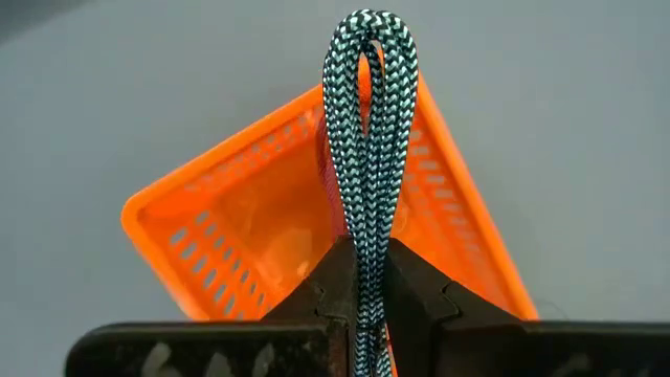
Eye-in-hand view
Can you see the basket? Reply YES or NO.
YES
